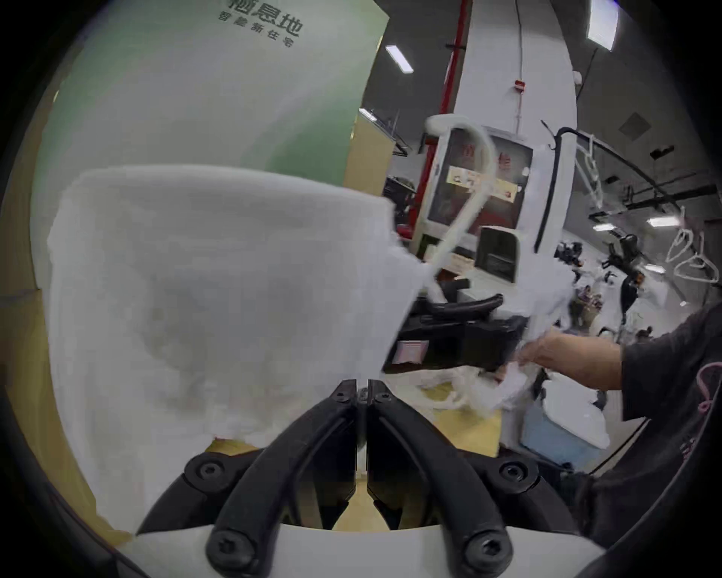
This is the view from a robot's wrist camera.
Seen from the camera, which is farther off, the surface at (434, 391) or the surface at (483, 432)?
The surface at (434, 391).
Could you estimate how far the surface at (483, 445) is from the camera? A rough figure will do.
About 8 inches.
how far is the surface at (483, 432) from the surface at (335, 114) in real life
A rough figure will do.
About 41 inches.
